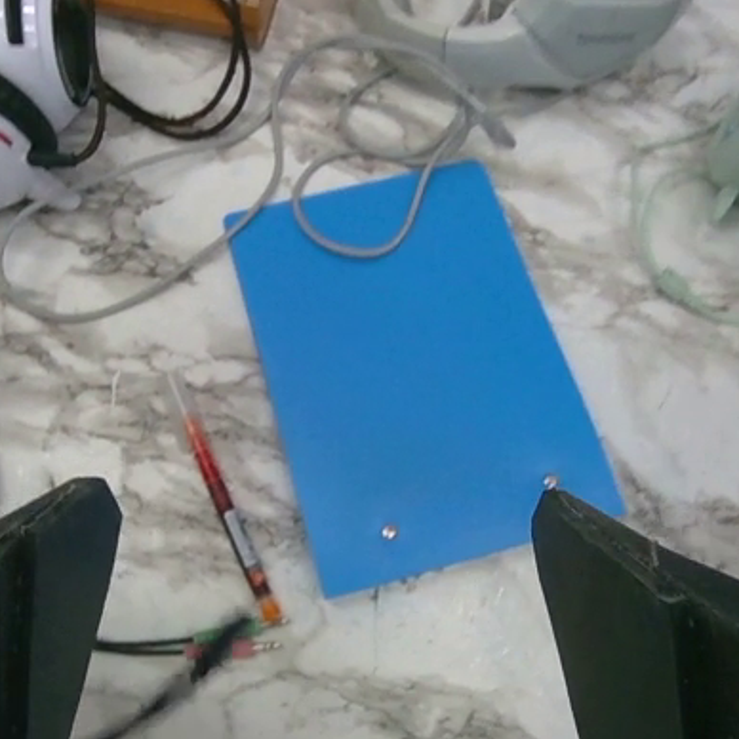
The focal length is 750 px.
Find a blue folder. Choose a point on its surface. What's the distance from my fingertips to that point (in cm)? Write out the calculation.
Where the fingertips would meet: at (315, 511), depth ≈ 14.9 cm
Blue folder: at (404, 368), depth ≈ 40.6 cm
Forward = object depth - fingertip depth = 40.6 - 14.9 = 25.7 cm
Right of the fingertips ≈ 3.8 cm
Down from the fingertips ≈ -4.4 cm
Straight-line distance = √(forward² + right² + down²) = √(25.7² + 3.8² + (-4.4)²) = 26.3 cm
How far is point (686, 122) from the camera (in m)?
0.47
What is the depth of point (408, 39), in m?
0.43
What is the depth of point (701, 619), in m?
0.08
